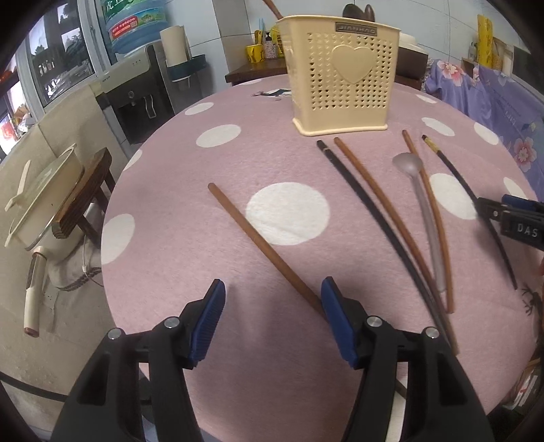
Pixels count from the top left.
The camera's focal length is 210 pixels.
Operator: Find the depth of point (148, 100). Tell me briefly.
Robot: Somewhere near 60.3 cm.
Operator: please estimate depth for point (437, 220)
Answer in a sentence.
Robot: I'd estimate 14.1 cm.
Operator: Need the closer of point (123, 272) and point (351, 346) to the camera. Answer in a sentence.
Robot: Point (351, 346) sits closer.
